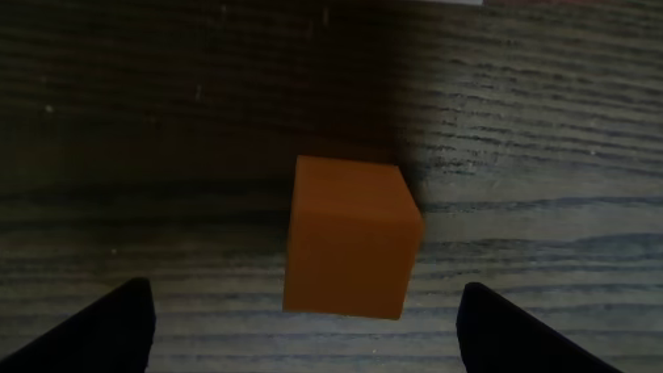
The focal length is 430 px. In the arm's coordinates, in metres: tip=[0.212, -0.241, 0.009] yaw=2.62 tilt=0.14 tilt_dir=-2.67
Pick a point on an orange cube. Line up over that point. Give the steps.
Orange cube: pixel (352, 235)
Spot straight below the gripper: (301, 308)
Error right in the picture ≈ 0.011 m
Error up in the picture ≈ 0.021 m
Picture right, in the arm's axes = (cos(yaw), sin(yaw)) = (cos(2.62), sin(2.62)) = (-0.867, 0.498)
Picture up, in the arm's axes = (-sin(yaw), cos(yaw)) = (-0.498, -0.867)
Move = error right * picture right + error up * picture up = 0.011 * (-0.867, 0.498) + 0.021 * (-0.498, -0.867) = (-0.020, -0.013) m
Target = tip + move = (0.212, -0.241) + (-0.020, -0.013) = (0.192, -0.254) m
Distance to move = sqrt((-0.020)^2 + (-0.013)^2) = 0.024 m
Already lined up (within 0.02 m)? 0.024 >= 0.02, so no
